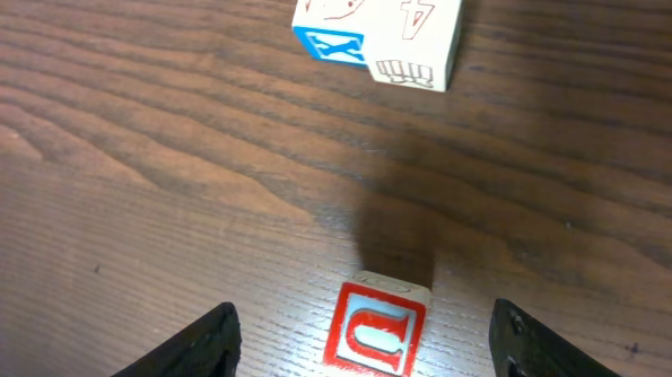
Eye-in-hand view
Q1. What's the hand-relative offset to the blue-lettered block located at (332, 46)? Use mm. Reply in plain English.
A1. The move is 11mm left, 66mm up and 87mm forward.

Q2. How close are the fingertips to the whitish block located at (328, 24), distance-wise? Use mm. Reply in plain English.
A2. Approximately 106mm.

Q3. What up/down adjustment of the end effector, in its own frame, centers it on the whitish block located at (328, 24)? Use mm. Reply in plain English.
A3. The gripper's vertical error to the whitish block located at (328, 24), expressed in its own frame, is 74mm up.

